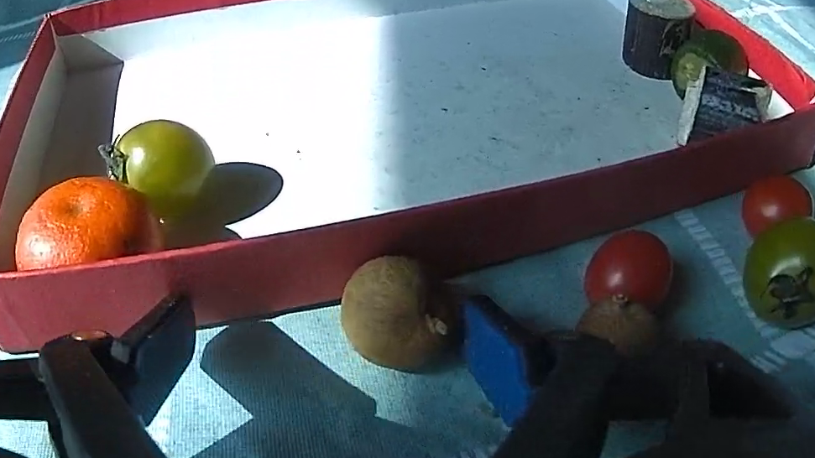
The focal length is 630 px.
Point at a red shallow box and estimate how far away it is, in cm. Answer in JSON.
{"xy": [262, 268], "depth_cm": 16.1}
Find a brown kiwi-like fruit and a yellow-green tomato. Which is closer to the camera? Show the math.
Brown kiwi-like fruit: pixel (396, 309), depth ≈ 14.9 cm
Yellow-green tomato: pixel (167, 163), depth ≈ 19.4 cm
Compare the depths: 14.9 < 19.4
Closer: brown kiwi-like fruit
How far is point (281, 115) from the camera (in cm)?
25.8
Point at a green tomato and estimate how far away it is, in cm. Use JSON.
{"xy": [794, 270], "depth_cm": 13.7}
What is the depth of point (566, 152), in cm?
23.0
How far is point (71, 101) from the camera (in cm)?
27.9
